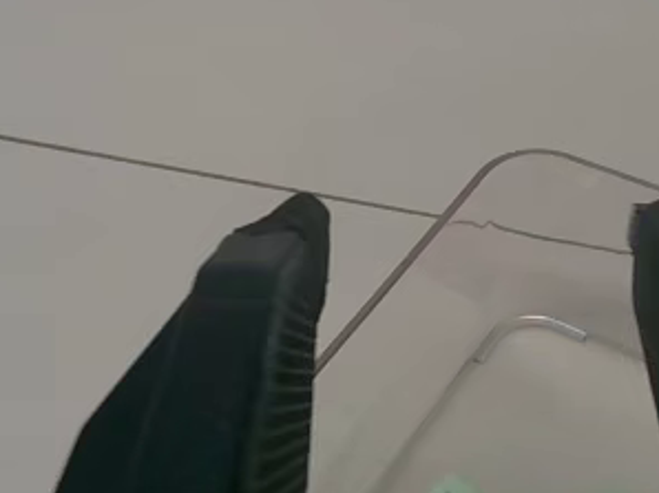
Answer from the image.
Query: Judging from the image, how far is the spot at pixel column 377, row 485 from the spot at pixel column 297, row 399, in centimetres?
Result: Roughly 15.4cm in a straight line.
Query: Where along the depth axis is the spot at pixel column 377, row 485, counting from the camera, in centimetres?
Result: It's 22.2cm away.
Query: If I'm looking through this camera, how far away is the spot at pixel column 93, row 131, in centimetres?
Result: Looks like 33.6cm.
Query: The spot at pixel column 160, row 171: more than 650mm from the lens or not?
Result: No
